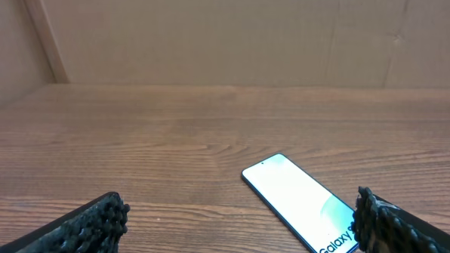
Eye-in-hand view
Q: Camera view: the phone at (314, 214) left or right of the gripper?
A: right
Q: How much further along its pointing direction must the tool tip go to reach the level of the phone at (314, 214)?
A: roughly 13.1 centimeters
